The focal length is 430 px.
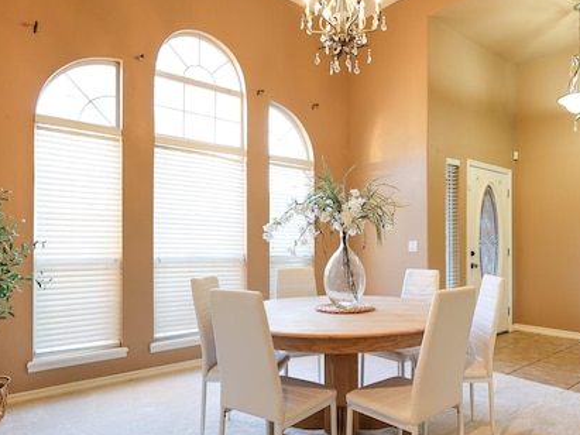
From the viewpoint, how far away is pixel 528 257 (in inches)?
203

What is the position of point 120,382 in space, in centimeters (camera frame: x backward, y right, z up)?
(-372, -138, -138)

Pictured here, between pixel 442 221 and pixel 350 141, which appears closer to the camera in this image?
pixel 442 221

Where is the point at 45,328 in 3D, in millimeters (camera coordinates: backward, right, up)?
(-3543, -1834, -862)

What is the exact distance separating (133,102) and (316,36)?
226cm

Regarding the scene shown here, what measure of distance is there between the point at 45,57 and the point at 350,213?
2765mm

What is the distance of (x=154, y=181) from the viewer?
13.3 ft

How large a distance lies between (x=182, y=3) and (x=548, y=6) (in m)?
3.54

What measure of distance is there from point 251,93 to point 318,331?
3.21m

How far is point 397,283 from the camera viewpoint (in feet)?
15.1

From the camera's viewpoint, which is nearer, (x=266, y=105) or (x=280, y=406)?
(x=280, y=406)

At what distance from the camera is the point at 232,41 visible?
4521mm

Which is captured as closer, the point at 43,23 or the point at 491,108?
the point at 43,23

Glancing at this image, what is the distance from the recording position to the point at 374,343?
76.4 inches

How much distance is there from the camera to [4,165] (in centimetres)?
343

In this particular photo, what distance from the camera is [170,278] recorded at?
4.11m

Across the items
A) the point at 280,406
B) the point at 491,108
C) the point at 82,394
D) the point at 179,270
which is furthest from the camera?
the point at 491,108

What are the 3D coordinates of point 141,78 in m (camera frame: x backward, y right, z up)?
(-4.01, -1.24, 1.19)

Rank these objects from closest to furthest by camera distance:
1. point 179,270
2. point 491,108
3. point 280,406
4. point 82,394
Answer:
point 280,406 → point 82,394 → point 179,270 → point 491,108

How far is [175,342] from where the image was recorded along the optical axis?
404cm

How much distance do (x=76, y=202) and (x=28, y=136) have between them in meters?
0.56

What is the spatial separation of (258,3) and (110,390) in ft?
12.9

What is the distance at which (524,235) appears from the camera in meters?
5.21
